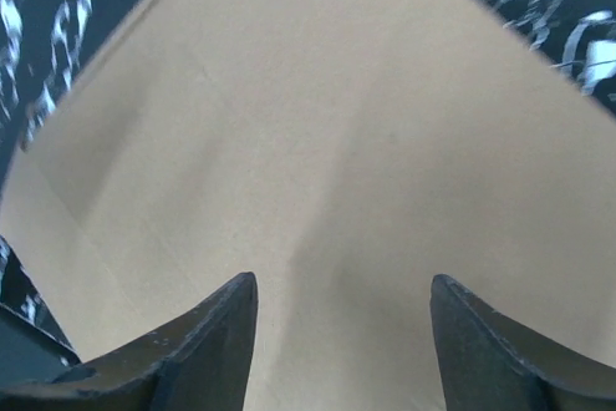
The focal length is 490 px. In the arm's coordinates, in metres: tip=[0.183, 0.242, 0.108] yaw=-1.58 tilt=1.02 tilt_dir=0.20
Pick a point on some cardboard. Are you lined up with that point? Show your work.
Cardboard: at (311, 117)
Going straight down, the gripper lands at: (370, 285)
Gap right in the image ≈ -0.022 m
Gap up in the image ≈ 0.064 m
Image right, in the arm's axes = (cos(yaw), sin(yaw)) = (cos(-1.58), sin(-1.58)) = (-0.009, -1.000)
Image up, in the arm's axes = (-sin(yaw), cos(yaw)) = (1.000, -0.009)
Move = gap right × image right + gap up × image up = -0.022 × (-0.009, -1.000) + 0.064 × (1.000, -0.009) = (0.064, 0.021) m
Goal = tip + move = (0.183, 0.242) + (0.064, 0.021) = (0.247, 0.263) m
Distance to move = √(0.064² + 0.021²) = 0.067 m
Lined up (within 0.02 m)? 0.067 ≥ 0.02, so no
